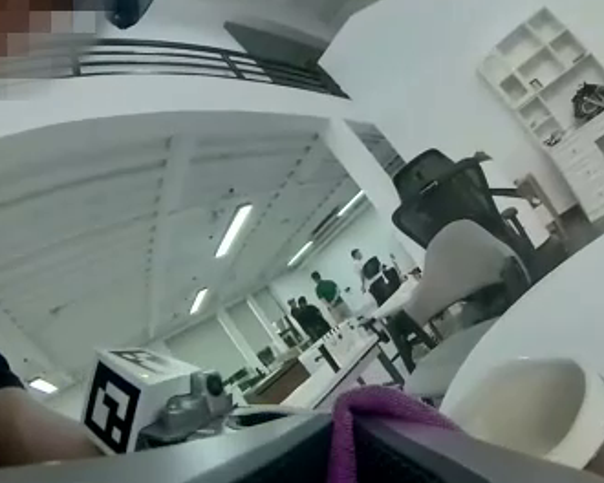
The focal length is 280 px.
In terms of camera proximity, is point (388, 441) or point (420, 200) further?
point (420, 200)

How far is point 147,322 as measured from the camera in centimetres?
477.3

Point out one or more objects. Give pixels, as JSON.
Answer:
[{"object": "mug", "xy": [539, 410]}]

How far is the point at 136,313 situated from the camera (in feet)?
13.767

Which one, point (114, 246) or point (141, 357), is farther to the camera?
point (114, 246)

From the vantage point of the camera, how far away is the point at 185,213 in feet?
9.876

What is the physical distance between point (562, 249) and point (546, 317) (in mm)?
1887

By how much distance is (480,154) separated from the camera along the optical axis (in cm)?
173.9

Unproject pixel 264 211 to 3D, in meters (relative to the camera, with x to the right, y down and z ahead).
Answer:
(-0.567, -0.458, 4.264)

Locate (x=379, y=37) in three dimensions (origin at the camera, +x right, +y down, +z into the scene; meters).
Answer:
(0.818, -2.431, 2.883)

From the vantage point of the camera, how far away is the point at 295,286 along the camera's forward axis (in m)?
5.538

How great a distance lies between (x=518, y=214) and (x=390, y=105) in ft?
7.016

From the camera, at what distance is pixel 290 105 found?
94.48 inches

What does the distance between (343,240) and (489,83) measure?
3.820 metres

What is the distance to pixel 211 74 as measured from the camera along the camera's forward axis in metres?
2.416

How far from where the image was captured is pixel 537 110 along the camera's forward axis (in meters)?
1.941

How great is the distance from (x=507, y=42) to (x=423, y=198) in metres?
2.274

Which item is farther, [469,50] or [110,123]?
[469,50]
